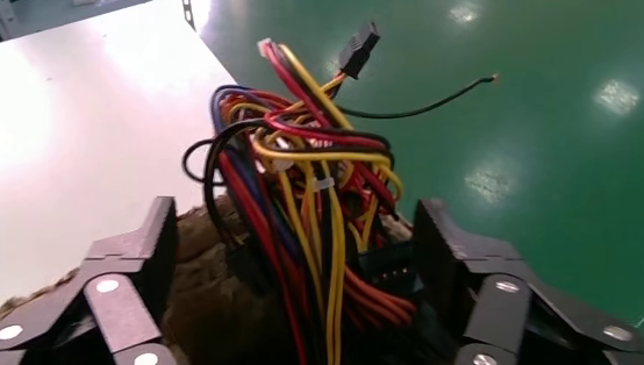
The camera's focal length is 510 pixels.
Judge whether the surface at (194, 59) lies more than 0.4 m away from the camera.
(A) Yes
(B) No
(A)
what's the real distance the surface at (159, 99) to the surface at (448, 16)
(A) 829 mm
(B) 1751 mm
(B)
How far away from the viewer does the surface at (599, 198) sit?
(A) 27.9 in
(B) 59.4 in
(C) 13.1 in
(B)
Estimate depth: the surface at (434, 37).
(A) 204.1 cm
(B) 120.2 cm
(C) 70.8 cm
(A)
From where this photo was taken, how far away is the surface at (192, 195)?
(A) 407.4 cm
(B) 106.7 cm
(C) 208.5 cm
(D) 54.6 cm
(D)
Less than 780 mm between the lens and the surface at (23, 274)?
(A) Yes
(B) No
(A)
